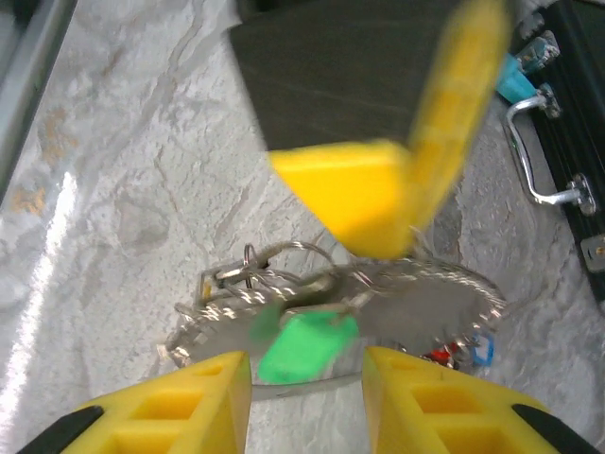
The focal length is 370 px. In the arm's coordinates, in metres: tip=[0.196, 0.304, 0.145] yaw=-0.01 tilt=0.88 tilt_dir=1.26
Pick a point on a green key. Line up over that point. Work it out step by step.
Green key: at (304, 345)
Where the gripper would land: (289, 368)
Gap right in the picture ≈ 0.004 m
Gap up in the picture ≈ 0.006 m
Picture right, in the arm's axes = (cos(yaw), sin(yaw)) = (cos(-0.01), sin(-0.01)) = (1.000, -0.010)
Picture up, in the arm's axes = (-sin(yaw), cos(yaw)) = (0.010, 1.000)
Move = gap right * picture right + gap up * picture up = 0.004 * (1.000, -0.010) + 0.006 * (0.010, 1.000) = (0.004, 0.006) m
New position = tip + move = (0.196, 0.304) + (0.004, 0.006) = (0.200, 0.310) m
Length of the move = sqrt(0.004^2 + 0.006^2) = 0.007 m
Lined up to begin with (within 0.02 m)? 0.007 < 0.02, so yes
